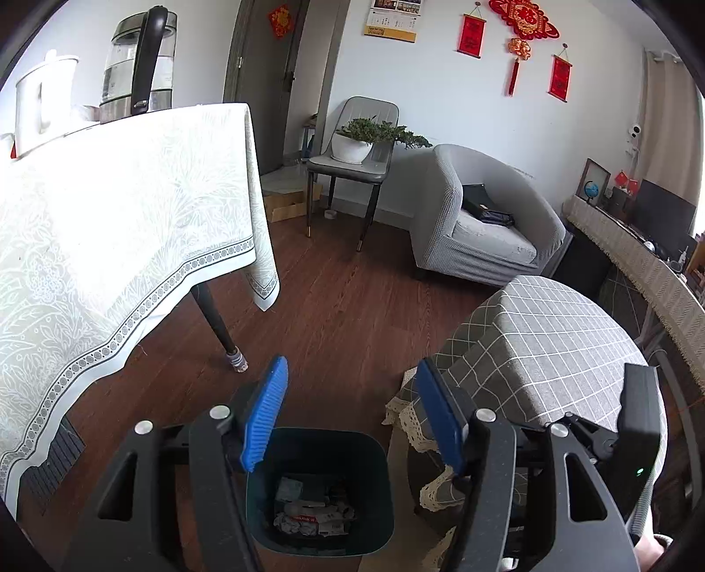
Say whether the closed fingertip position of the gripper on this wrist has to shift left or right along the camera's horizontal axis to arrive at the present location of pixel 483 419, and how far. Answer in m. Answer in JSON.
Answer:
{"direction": "right", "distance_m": 0.044}

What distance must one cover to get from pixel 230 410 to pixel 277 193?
2144mm

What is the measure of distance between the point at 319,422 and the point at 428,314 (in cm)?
67.2

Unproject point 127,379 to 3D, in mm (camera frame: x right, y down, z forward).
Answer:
(-718, 286, 618)

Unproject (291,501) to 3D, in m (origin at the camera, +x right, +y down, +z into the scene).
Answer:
(-0.133, 0.481, 0.470)

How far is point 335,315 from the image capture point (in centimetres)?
103.7

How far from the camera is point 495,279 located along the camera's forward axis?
46.71 inches

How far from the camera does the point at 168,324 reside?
33.03 inches

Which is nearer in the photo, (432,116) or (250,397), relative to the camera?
(250,397)

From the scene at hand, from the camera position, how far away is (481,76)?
1.08m

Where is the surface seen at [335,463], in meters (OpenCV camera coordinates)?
(-0.032, 0.386, 0.516)

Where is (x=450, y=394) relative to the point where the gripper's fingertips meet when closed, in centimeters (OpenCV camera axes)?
(3.8, 0.4, -3.9)

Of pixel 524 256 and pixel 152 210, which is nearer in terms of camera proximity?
pixel 152 210

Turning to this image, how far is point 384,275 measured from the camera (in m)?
1.32

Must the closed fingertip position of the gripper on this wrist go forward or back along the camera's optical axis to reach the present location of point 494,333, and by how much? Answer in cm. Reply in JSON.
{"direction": "forward", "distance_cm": 19.1}

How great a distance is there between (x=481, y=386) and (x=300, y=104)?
285.0 centimetres

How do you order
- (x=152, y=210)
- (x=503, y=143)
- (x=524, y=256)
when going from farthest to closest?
(x=503, y=143), (x=524, y=256), (x=152, y=210)

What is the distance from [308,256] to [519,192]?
122.1 centimetres

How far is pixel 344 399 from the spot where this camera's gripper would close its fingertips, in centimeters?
69.5

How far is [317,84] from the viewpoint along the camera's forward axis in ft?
6.76

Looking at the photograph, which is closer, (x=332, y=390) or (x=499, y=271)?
(x=332, y=390)

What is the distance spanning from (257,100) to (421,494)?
2.64 metres

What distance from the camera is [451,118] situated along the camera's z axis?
4.276 ft

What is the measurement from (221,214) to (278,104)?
2.45 meters

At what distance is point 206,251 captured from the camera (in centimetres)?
38.6

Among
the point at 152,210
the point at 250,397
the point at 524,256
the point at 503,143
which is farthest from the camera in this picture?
the point at 503,143

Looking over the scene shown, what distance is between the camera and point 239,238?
0.42m
